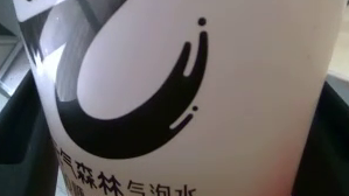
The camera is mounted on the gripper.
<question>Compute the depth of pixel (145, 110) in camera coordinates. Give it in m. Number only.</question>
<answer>0.068</answer>
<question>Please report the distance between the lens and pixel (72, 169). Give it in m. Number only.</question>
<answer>0.084</answer>
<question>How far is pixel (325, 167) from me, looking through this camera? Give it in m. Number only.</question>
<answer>0.084</answer>
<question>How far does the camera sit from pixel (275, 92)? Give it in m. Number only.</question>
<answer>0.071</answer>
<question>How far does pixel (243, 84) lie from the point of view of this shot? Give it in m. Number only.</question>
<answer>0.067</answer>
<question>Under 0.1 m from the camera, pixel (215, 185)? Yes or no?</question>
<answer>yes</answer>
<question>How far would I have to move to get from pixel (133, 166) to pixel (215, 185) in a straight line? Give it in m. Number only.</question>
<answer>0.017</answer>
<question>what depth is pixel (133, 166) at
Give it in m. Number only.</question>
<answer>0.075</answer>
